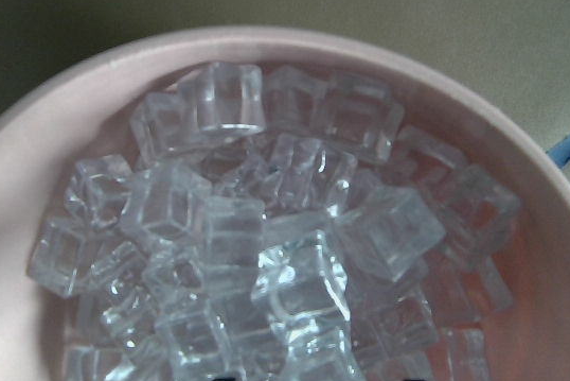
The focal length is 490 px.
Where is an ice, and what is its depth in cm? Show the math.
Position in the image: (358, 115)
Opposite edges: (324, 99), (397, 131)
Size in the image = sqrt((397 - 324)^2 + (131 - 99)^2) = 80 px
True size ≈ 2.7 cm
Distance from the camera = focal length * true size / size in the image = 490 * 2.7 / 80 = 16.5 cm
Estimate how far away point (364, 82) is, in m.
0.151
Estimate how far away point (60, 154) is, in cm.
16.6
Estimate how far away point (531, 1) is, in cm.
20.2
